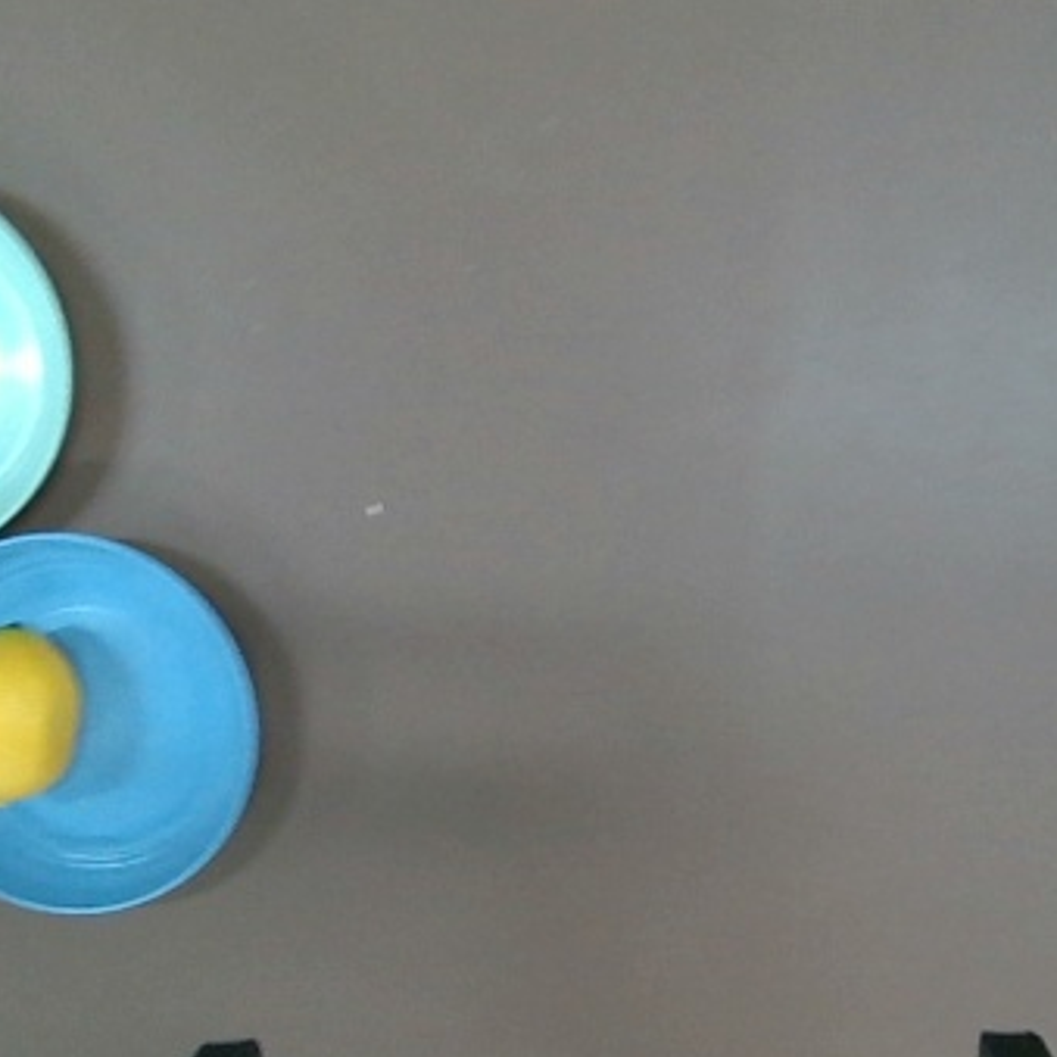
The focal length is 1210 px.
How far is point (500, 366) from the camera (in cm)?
60.7
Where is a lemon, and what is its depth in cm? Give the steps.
Location: (4, 709)
Edge pixels: (6, 628), (6, 802)
Apparent span = 802 - 628 = 174 px
Actual span ≈ 8.5 cm
Distance from the camera = focal length * actual span / apparent span = 1210 * 8.5 / 174 = 59.1 cm
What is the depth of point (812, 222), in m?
0.592
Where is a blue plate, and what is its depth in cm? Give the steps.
Location: (151, 799)
Edge pixels: (65, 534), (65, 912)
Apparent span = 912 - 534 = 378 px
Actual span ≈ 19.7 cm
Distance from the camera = focal length * actual span / apparent span = 1210 * 19.7 / 378 = 63.1 cm
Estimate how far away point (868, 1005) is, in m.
0.640
